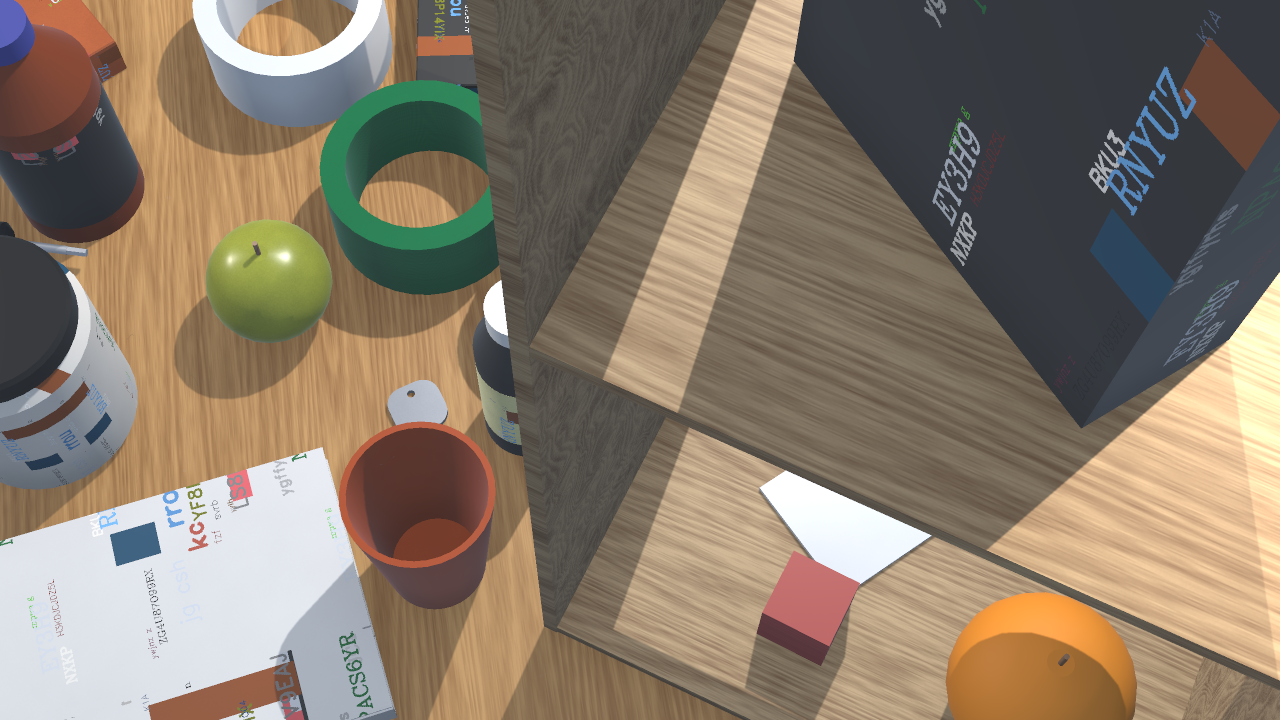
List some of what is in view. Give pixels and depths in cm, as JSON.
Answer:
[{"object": "key", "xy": [418, 404], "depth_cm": 85.3}]

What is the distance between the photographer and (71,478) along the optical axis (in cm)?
82.5

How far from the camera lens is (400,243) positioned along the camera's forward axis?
0.84 metres

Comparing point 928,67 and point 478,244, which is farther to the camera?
point 478,244

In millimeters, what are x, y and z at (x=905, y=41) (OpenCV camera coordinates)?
(78, -93, 495)

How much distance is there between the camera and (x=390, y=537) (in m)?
0.81

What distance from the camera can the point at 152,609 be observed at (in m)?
0.79

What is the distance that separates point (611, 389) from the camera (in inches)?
20.65

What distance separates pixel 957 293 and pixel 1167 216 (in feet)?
0.40

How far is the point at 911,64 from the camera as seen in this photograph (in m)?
0.50

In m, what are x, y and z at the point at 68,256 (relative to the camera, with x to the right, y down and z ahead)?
(-0.301, -0.055, 0.889)

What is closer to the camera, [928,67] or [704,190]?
[928,67]

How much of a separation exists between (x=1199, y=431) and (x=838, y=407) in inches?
4.35

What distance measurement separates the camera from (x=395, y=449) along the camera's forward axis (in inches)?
29.94

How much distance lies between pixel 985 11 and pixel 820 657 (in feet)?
1.34

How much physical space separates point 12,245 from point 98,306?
0.11m

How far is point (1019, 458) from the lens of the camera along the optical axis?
51.2 centimetres

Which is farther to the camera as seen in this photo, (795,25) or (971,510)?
(795,25)
